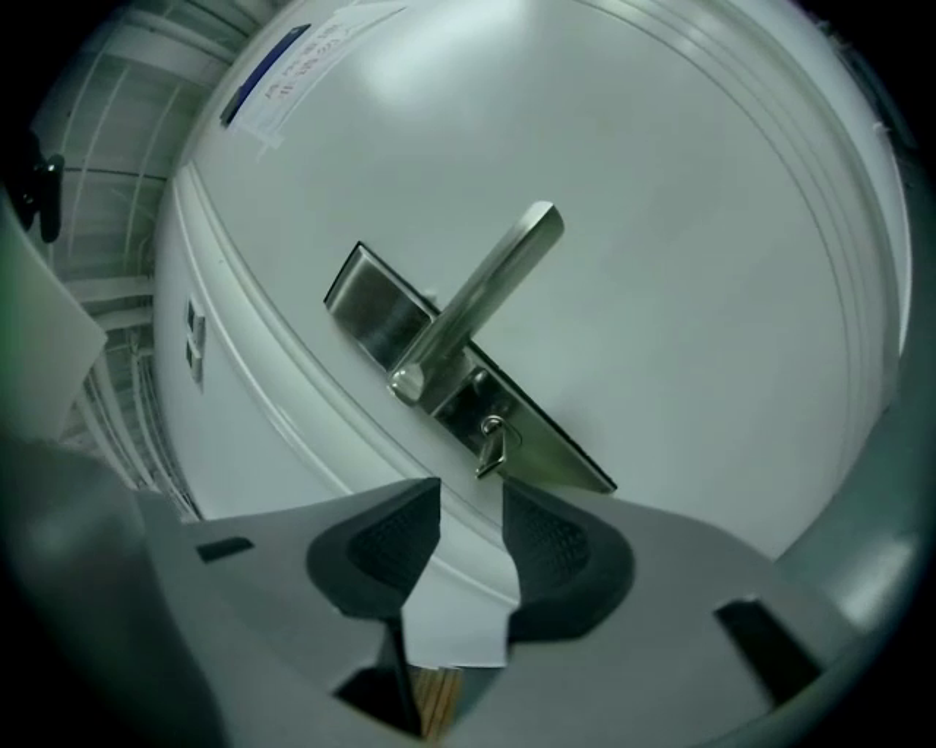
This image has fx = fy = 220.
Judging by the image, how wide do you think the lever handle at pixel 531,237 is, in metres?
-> 0.019 metres.
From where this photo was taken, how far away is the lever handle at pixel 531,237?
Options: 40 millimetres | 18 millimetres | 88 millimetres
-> 88 millimetres
